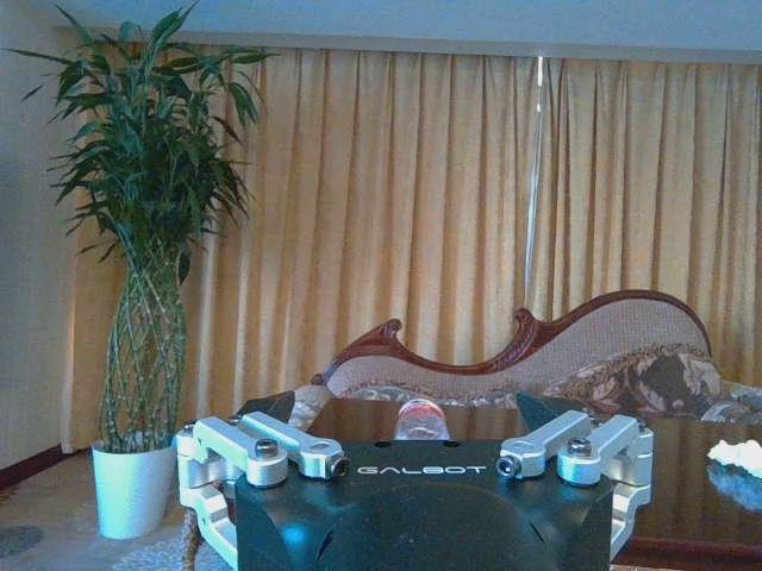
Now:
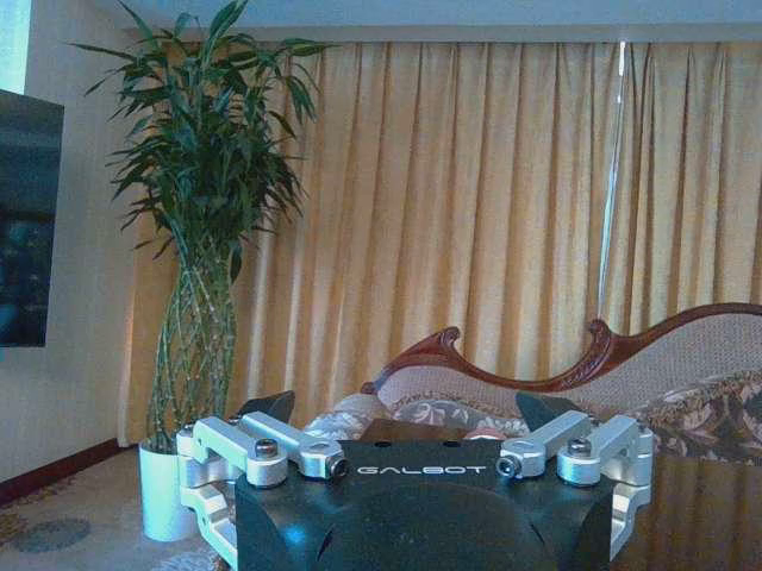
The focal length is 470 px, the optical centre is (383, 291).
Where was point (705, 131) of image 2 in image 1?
[611, 138]
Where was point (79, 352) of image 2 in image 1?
[18, 359]
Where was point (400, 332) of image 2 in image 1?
[346, 325]
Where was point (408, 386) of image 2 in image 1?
[356, 375]
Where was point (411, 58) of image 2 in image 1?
[349, 66]
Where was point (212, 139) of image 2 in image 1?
[158, 145]
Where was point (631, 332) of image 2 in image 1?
[553, 318]
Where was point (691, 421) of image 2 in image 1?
[599, 392]
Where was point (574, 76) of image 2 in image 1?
[499, 86]
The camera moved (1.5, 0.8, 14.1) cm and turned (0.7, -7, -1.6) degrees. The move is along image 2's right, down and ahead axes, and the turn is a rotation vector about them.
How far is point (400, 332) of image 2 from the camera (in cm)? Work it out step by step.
Same point in image 1: (346, 325)
Lens distortion: small
Without the rotation = (346, 325) rotated by (-0.7, 7, 1.6) degrees = (402, 330)
Parallax in x = 402 − 400 = 2 px, too small to triangulate
Depth ≈ 243.9 cm
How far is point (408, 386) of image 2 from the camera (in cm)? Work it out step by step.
Same point in image 1: (356, 375)
Lens distortion: small
Without the rotation = (356, 375) rotated by (-0.7, 7, 1.6) degrees = (411, 381)
Parallax in y = 381 − 386 = -5 px, too small to triangulate
Depth ≈ 178.9 cm
